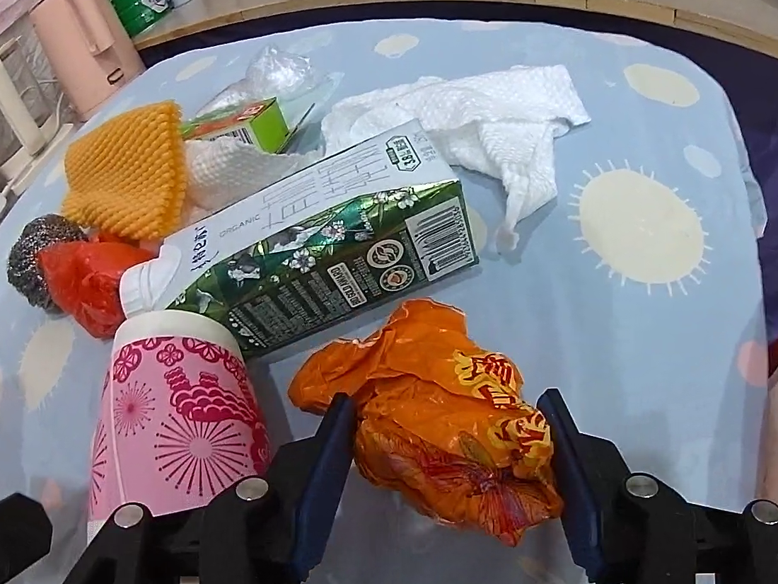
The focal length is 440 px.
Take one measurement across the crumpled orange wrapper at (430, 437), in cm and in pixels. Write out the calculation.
Real size ≈ 4.9 cm
Edges: (381, 486), (511, 360)
Size in the image = √((511 − 381)² + (486 − 360)²) = 181 px
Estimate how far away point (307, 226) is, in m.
0.130
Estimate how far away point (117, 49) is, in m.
0.452
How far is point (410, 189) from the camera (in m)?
0.131
